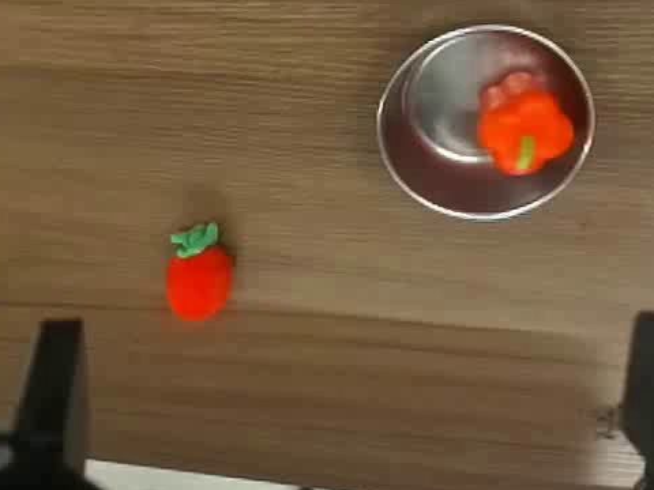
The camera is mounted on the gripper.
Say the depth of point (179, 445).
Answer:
800 mm.
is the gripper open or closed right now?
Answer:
wide open
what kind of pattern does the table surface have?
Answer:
wood grain streaks
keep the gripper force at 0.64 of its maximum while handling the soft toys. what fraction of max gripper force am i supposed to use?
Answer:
0.64 of maximum
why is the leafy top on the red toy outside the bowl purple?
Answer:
it isn't purple, the leafy top on that toy is green.
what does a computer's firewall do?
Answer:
it filters network traffic to block unwanted connections.
